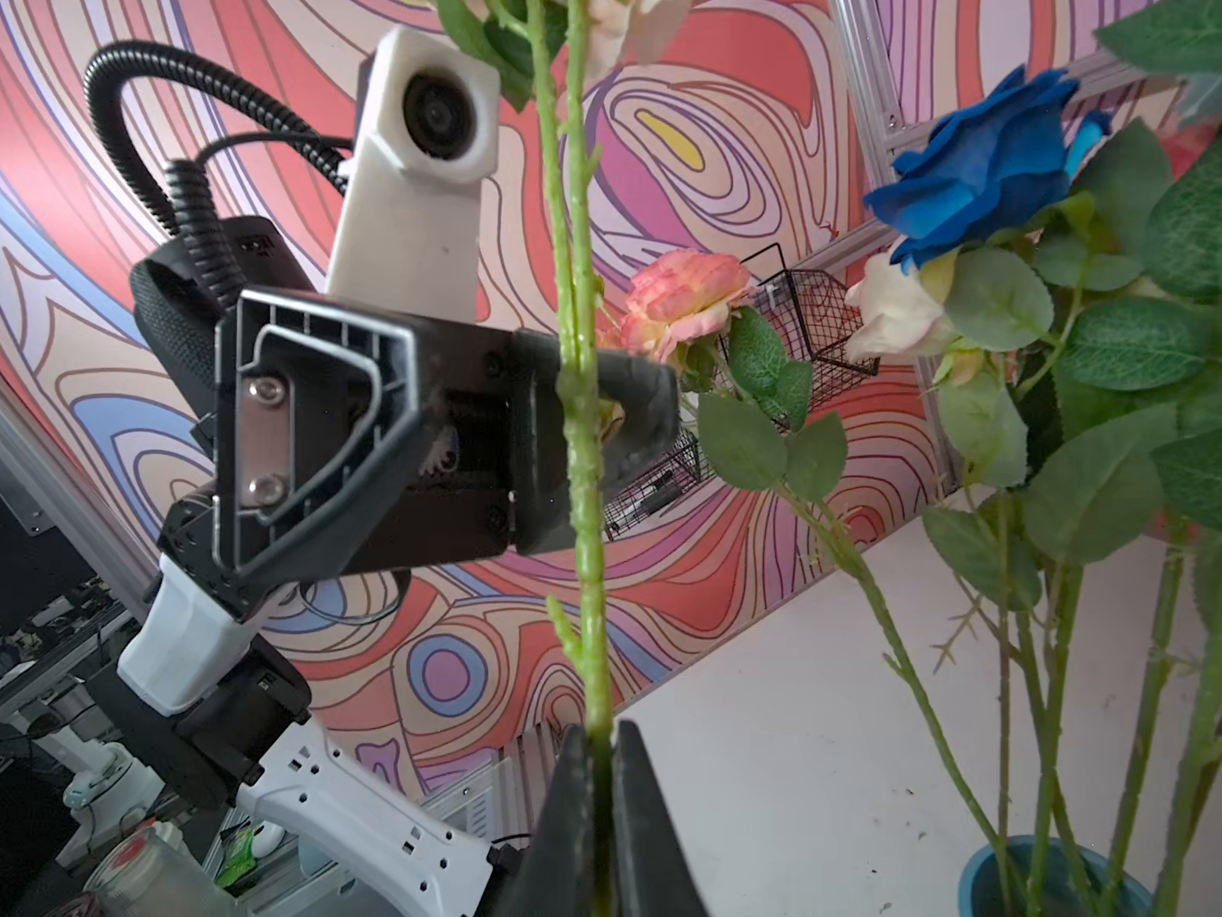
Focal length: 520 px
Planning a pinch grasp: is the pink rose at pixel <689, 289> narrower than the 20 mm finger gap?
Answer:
No.
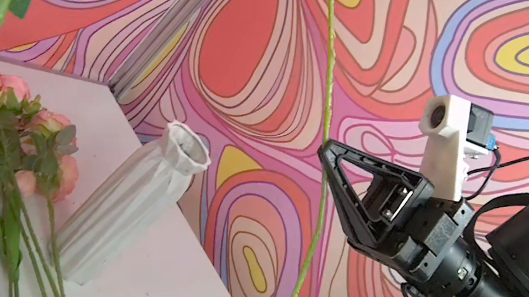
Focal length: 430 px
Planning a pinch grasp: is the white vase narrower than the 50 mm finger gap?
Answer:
No.
